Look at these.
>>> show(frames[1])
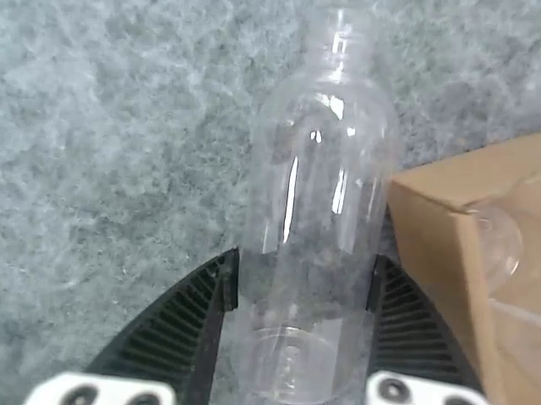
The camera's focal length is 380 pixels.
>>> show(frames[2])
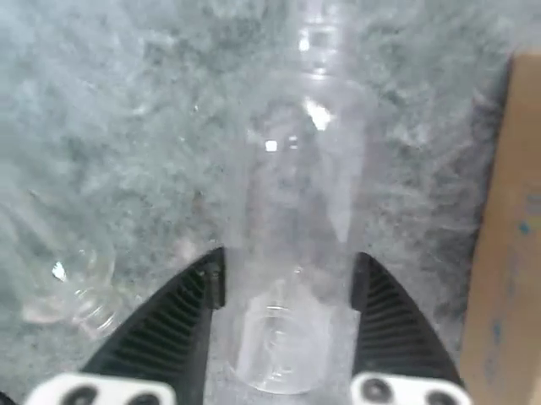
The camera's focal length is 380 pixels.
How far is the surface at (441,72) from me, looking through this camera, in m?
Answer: 0.122 m
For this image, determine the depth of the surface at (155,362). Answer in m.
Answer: 0.086 m
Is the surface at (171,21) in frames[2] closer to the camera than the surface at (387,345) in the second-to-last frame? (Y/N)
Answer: N
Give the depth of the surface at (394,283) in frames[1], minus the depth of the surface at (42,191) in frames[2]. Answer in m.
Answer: -0.031 m
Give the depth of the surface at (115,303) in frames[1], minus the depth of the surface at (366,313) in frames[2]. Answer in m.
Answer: 0.038 m
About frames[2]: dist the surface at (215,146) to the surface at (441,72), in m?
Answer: 0.079 m
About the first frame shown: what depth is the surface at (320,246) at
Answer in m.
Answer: 0.127 m
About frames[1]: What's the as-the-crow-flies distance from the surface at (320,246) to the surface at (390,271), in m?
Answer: 0.024 m
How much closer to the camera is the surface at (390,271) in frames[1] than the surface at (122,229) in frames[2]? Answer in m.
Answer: 0.031 m
